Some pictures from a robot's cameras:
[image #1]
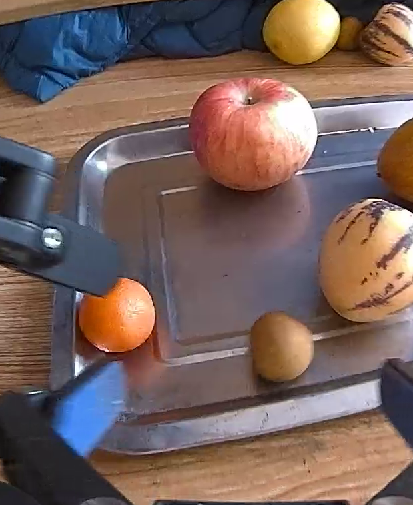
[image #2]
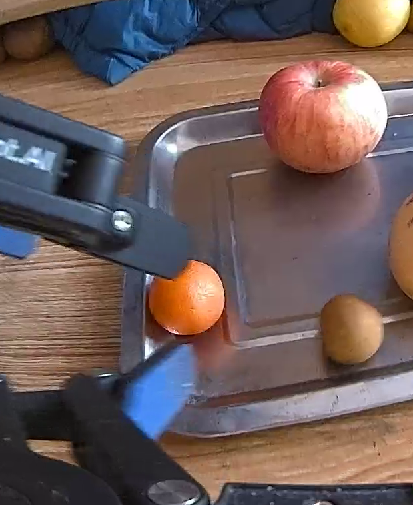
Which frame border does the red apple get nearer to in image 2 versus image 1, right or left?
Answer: right
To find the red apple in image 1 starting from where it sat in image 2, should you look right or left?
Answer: left
